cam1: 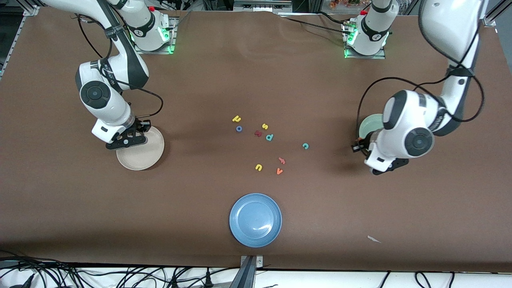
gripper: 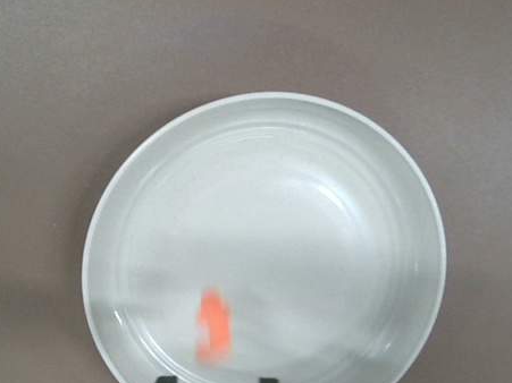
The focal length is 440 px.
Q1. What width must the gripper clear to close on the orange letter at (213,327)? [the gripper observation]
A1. About 1.9 cm.

